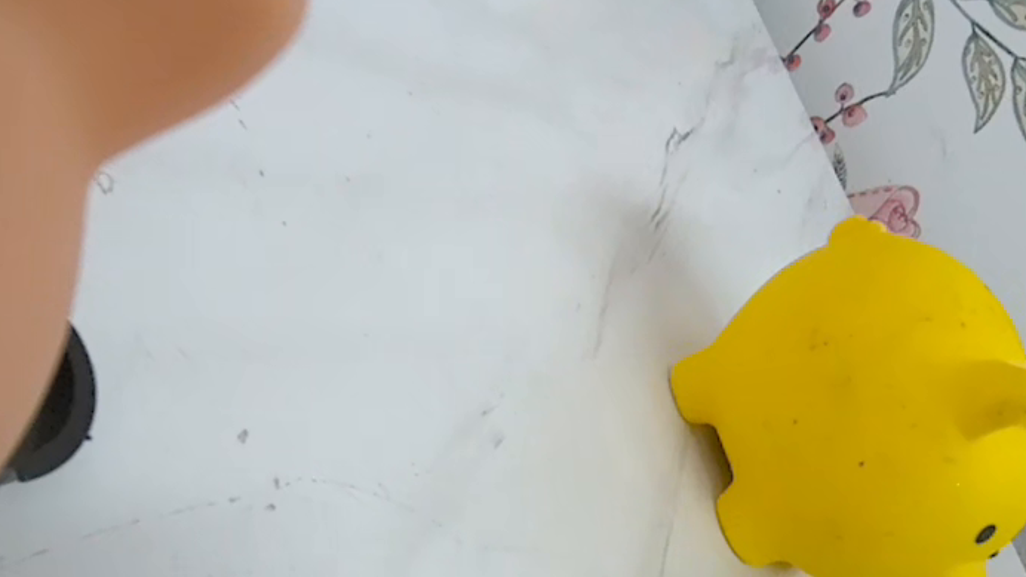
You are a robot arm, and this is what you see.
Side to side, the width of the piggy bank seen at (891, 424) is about 11 centimeters.
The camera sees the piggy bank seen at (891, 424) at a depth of 30 centimeters.
